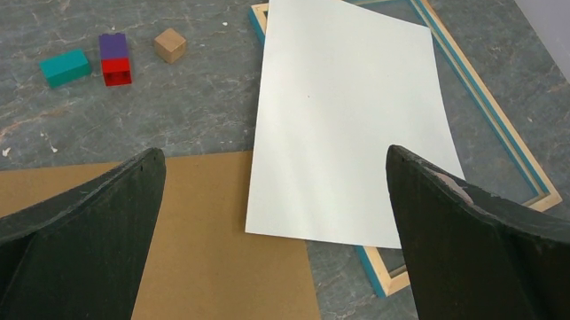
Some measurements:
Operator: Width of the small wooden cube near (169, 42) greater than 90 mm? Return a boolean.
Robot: False
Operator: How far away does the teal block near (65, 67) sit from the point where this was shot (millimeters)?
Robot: ~457 mm.
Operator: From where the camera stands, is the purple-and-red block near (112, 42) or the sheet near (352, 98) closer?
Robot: The purple-and-red block.
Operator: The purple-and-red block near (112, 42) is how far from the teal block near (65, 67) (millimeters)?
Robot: ~62 mm.
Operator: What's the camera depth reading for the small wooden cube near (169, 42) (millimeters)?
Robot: ~505 mm.
